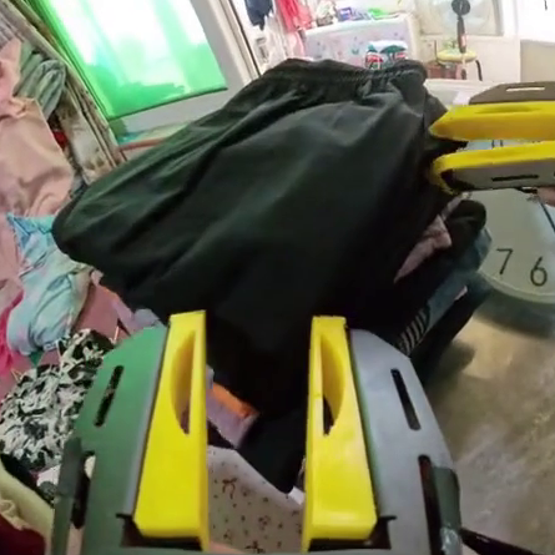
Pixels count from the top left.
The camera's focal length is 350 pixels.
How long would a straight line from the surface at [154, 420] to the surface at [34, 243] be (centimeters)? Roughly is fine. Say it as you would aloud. One hundred seventy-eight centimetres.
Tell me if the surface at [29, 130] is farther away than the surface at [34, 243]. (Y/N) N.
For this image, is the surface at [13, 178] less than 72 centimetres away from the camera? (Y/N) N.
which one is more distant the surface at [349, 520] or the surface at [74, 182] The surface at [74, 182].
